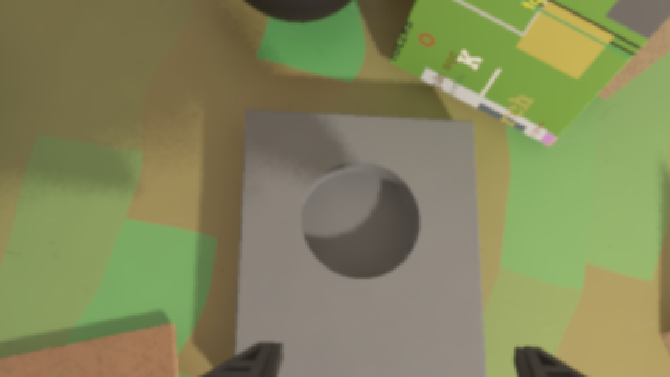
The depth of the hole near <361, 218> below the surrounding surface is 1.4 centimeters.
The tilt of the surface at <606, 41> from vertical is 16 degrees.
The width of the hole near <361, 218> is 4.2 centimeters.
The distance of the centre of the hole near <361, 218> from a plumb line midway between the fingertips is 4.5 centimeters.
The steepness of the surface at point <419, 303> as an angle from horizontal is 0 degrees.
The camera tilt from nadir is 16 degrees.
